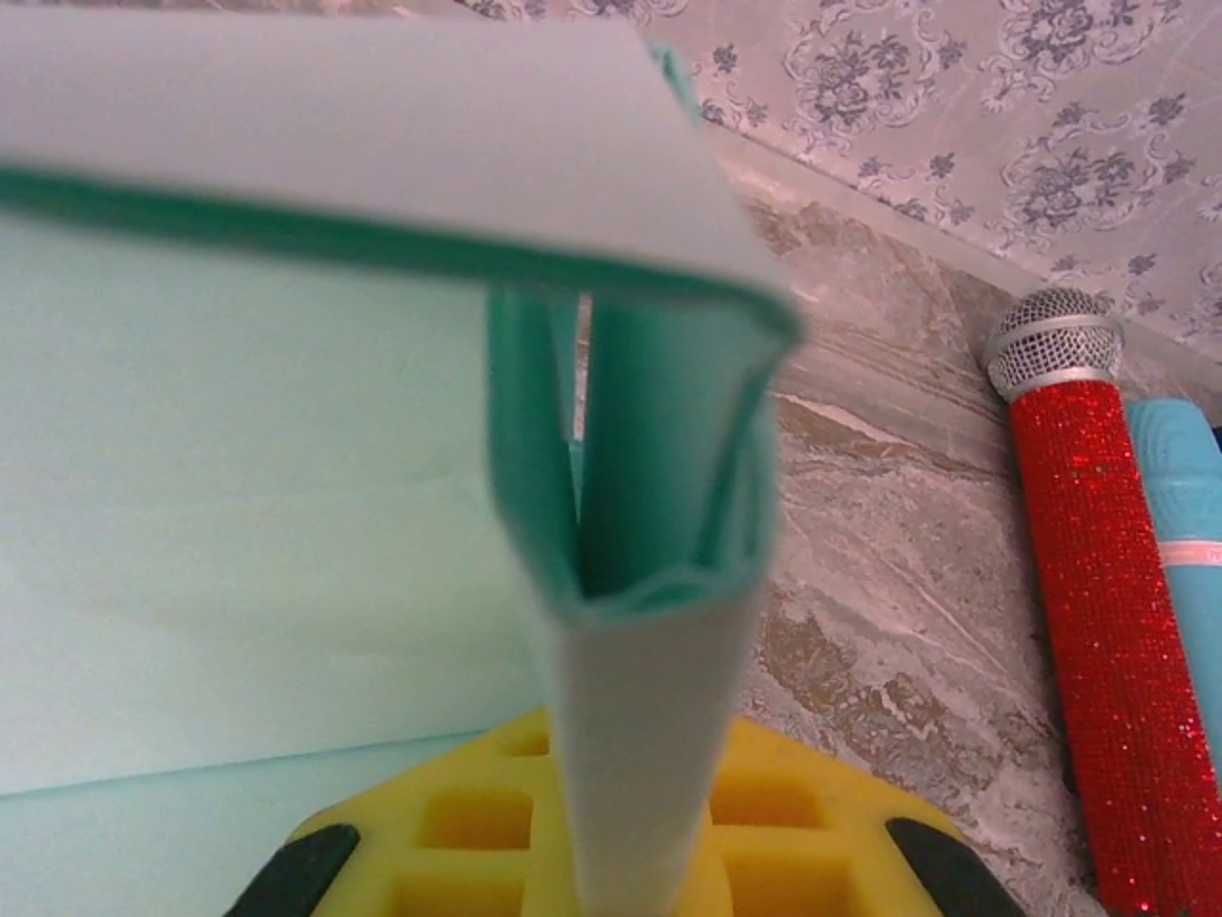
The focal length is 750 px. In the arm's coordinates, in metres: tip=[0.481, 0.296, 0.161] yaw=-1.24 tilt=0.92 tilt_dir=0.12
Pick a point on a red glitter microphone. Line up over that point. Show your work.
Red glitter microphone: pixel (1148, 788)
Spot straight below the gripper: (492, 786)
Gap right in the picture ≈ 0.208 m
Gap up in the picture ≈ -0.002 m
Picture right, in the arm's axes = (cos(yaw), sin(yaw)) = (cos(-1.24), sin(-1.24)) = (0.325, -0.946)
Picture up, in the arm's axes = (-sin(yaw), cos(yaw)) = (0.946, 0.325)
Move = gap right * picture right + gap up * picture up = 0.208 * (0.325, -0.946) + (-0.002) * (0.946, 0.325) = (0.066, -0.197) m
Goal = tip + move = (0.481, 0.296) + (0.066, -0.197) = (0.547, 0.099) m
Distance to move = sqrt(0.066^2 + (-0.197)^2) = 0.208 m
Lined up already (within 0.02 m)? 0.208 >= 0.02, so no
